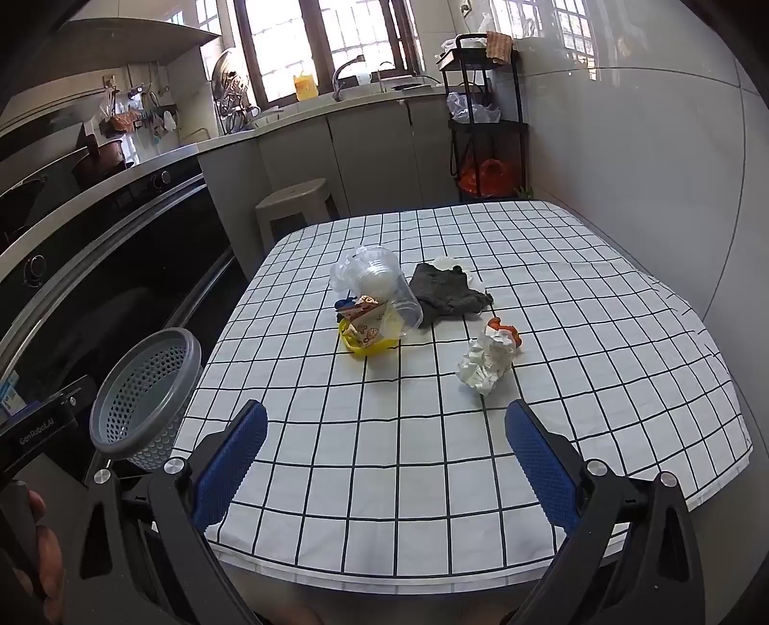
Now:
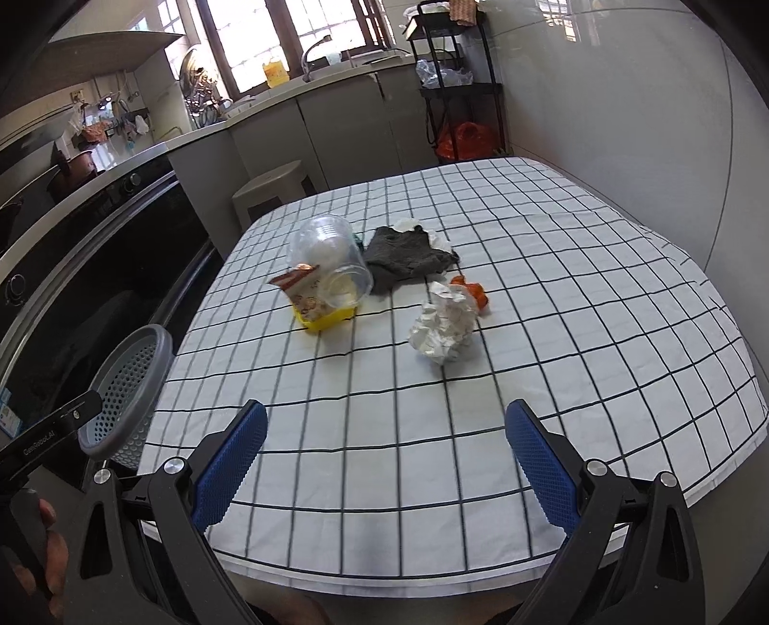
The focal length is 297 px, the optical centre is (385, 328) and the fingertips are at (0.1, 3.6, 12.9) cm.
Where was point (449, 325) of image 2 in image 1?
[493, 363]
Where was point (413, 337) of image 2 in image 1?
[462, 371]
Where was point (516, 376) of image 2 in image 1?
[543, 409]
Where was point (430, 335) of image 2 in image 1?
[479, 371]
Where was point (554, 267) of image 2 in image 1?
[575, 314]
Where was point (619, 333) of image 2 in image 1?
[627, 375]
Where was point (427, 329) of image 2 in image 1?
[475, 365]
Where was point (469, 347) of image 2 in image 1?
[503, 382]
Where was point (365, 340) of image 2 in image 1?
[411, 369]
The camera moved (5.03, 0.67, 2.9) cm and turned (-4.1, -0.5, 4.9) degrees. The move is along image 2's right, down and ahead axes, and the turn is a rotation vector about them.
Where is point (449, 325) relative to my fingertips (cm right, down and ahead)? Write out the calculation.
Same point in image 1: (493, 363)
Lens distortion: too large to triangulate
Depth by eye ≈ 21.8 cm
Right of the camera = (x − centre x) × depth / focal length = (449 − 385) × 21.8 / 297 = 4.7 cm
Down from the camera = (y − centre y) × depth / focal length = (325 − 328) × 21.8 / 297 = -0.2 cm
From the fingertips = (right, down, depth) − fingertips = (4.7, -0.2, 21.8) − (0.1, 3.6, 12.9) = (4.6, -3.8, 8.9) cm
Between the fingers? no
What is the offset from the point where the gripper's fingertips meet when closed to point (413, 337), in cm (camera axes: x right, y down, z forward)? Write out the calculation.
Same point in image 1: (462, 371)
Lens distortion: small
Corrected for the turn = (462, 371) rotated by (4.1, 0.5, -4.9) degrees = (467, 343)
Parallax in x = 467 − 413 = 54 px
Pixels from centre = 467 − 385 = 82 px
Depth = (focal length × move right − pixels from centre × move ahead) / parallax = (297 × 5.03 − 82 × 2.9) / 54 = (1493.91 − 237.8) / 54 = 1256.11 / 54 = 23.3 cm
Right of the camera = (x − centre x) × depth / focal length = (413 − 385) × 23.3 / 297 = 2.2 cm
Down from the camera = (y − centre y) × depth / focal length = (337 − 328) × 23.3 / 297 = 0.7 cm
From the fingertips = (right, down, depth) − fingertips = (2.2, 0.7, 23.3) − (0.1, 3.6, 12.9) = (2.1, -2.9, 10.4) cm
Between the fingers? no
